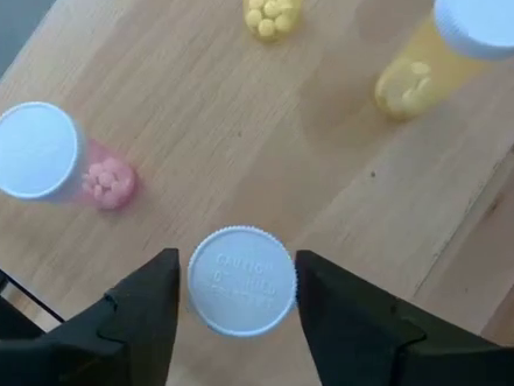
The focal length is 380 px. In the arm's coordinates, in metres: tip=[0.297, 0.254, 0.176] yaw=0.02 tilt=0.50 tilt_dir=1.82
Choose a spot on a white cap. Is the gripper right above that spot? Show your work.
White cap: at (243, 268)
Going straight down, the gripper lands at: (245, 268)
Offset right in the picture ≈ 0.000 m
Offset up in the picture ≈ 0.001 m
Picture right, in the arm's axes = (cos(yaw), sin(yaw)) = (cos(0.02), sin(0.02)) = (1.000, 0.020)
Picture up, in the arm's axes = (-sin(yaw), cos(yaw)) = (-0.020, 1.000)
Move = offset right * picture right + offset up * picture up = 0.000 * (1.000, 0.020) + 0.001 * (-0.020, 1.000) = (0.000, 0.001) m
New position = tip + move = (0.297, 0.254) + (0.000, 0.001) = (0.297, 0.255) m
Distance to move = sqrt(0.000^2 + 0.001^2) = 0.001 m
Lined up (within 0.02 m)? 0.001 < 0.02, so yes
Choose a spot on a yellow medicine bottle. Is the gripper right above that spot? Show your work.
Yellow medicine bottle: at (485, 23)
Going straight down, the gripper lands at: (245, 268)
Offset right in the picture ≈ 0.059 m
Offset up in the picture ≈ 0.059 m
Picture right, in the arm's axes = (cos(yaw), sin(yaw)) = (cos(0.02), sin(0.02)) = (1.000, 0.020)
Picture up, in the arm's axes = (-sin(yaw), cos(yaw)) = (-0.020, 1.000)
Move = offset right * picture right + offset up * picture up = 0.059 * (1.000, 0.020) + 0.059 * (-0.020, 1.000) = (0.058, 0.060) m
New position = tip + move = (0.297, 0.254) + (0.058, 0.060) = (0.355, 0.314) m
Distance to move = sqrt(0.058^2 + 0.060^2) = 0.083 m
Lined up (within 0.02 m)? 0.083 >= 0.02, so no
